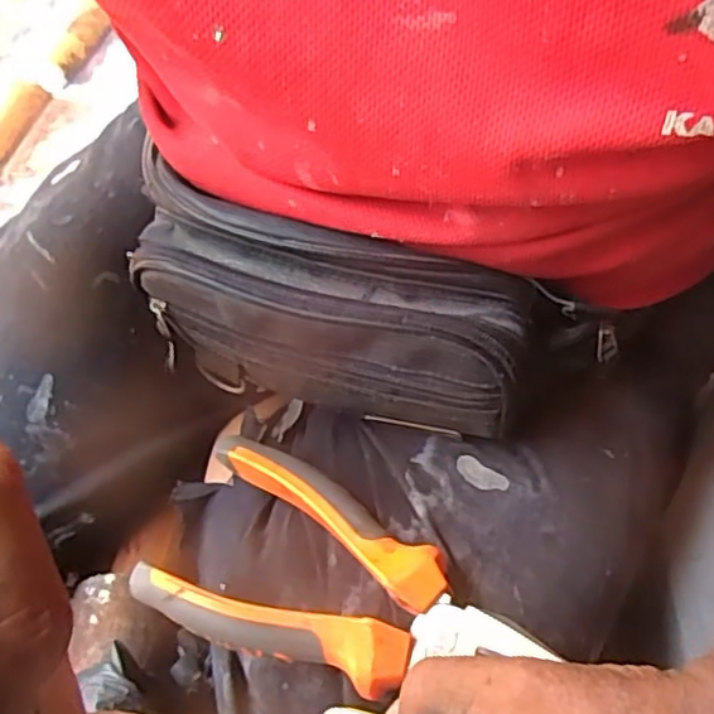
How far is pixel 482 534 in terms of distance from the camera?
328 millimetres

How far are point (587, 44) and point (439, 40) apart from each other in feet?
0.140

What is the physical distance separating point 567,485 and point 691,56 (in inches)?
8.26

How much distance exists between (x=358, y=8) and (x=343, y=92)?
0.025 metres

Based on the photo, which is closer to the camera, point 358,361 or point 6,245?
point 358,361

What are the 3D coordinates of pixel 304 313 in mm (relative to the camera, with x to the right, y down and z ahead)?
(-21, -18, 299)

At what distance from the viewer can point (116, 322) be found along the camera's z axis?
1.322ft

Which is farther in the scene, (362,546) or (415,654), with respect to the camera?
(362,546)

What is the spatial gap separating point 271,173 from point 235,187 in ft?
0.100

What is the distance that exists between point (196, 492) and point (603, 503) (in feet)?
0.712

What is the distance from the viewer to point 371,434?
0.365 m

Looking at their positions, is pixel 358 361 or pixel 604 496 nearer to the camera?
pixel 358 361

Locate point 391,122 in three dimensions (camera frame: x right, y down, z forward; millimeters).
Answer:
(11, -74, 234)

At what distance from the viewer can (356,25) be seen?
21.9 centimetres

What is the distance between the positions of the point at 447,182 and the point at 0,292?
282 mm

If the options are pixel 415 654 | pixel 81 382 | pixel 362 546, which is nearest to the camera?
pixel 415 654

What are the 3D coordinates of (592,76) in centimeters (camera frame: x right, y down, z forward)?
(6.6, -7.9, 20.7)

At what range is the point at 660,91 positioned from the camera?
0.202 m

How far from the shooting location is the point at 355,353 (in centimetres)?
30.8

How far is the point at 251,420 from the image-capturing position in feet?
1.395

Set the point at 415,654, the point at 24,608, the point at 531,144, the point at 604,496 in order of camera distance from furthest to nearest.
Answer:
the point at 604,496, the point at 415,654, the point at 531,144, the point at 24,608

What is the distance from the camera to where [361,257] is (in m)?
0.297

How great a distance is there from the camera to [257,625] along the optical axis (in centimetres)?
29.8
